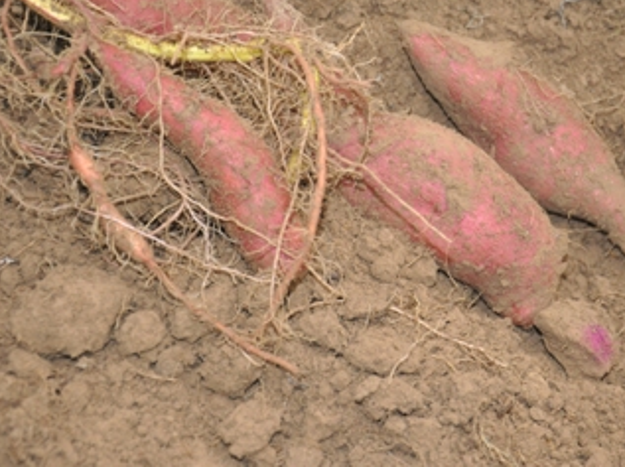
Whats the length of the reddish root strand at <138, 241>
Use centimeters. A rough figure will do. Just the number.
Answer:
18
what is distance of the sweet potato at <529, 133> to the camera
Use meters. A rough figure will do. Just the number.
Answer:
0.86
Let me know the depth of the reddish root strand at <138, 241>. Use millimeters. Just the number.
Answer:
762
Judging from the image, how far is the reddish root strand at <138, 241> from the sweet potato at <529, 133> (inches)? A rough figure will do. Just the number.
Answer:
9
